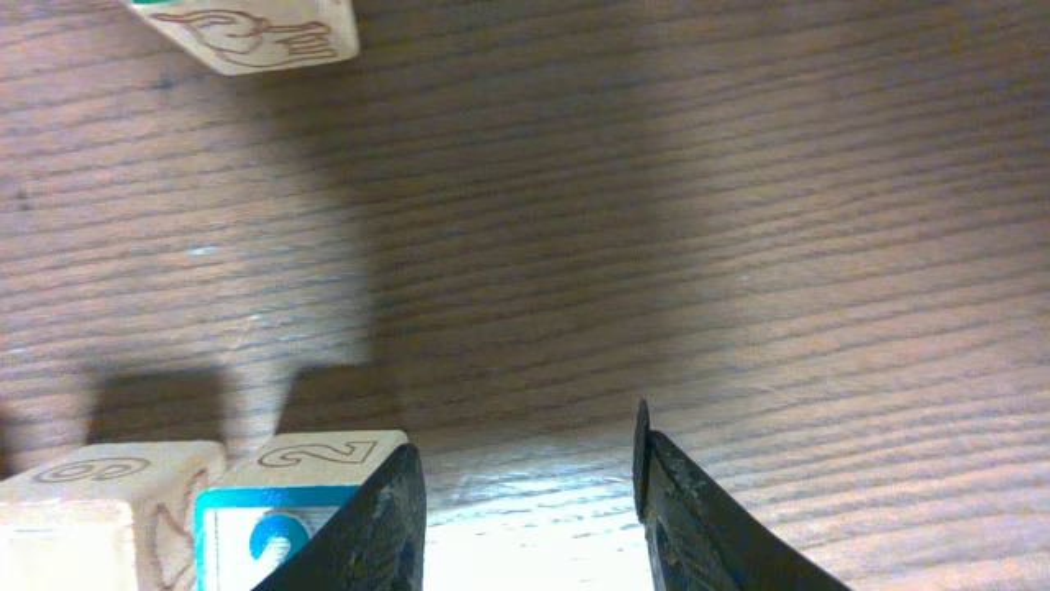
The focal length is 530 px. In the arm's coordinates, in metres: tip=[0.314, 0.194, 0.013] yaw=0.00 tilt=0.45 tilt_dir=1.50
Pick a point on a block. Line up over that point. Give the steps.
Block: at (95, 509)
Where the gripper would land: (516, 454)
Gap right in the image ≈ -0.068 m
Gap up in the image ≈ -0.001 m
Image right, in the arm's axes = (cos(yaw), sin(yaw)) = (cos(0.00), sin(0.00)) = (1.000, 0.000)
Image up, in the arm's axes = (-sin(yaw), cos(yaw)) = (0.000, 1.000)
Move = gap right * image right + gap up * image up = -0.068 * (1.000, 0.000) + (-0.001) * (0.000, 1.000) = (-0.068, -0.001) m
New position = tip + move = (0.314, 0.194) + (-0.068, -0.001) = (0.246, 0.193) m
Distance to move = sqrt((-0.068)^2 + (-0.001)^2) = 0.068 m
Lined up already (within 0.02 m)? 0.068 >= 0.02, so no
